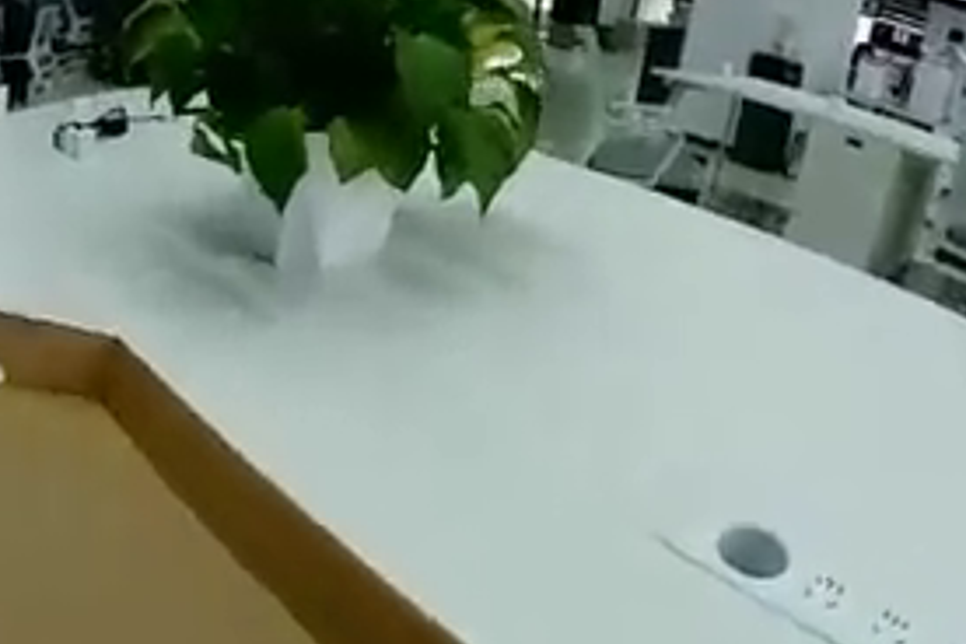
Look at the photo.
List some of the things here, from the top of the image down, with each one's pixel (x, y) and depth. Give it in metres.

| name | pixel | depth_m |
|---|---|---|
| white office chair | [43, 54] | 3.986 |
| white desk | [859, 194] | 2.709 |

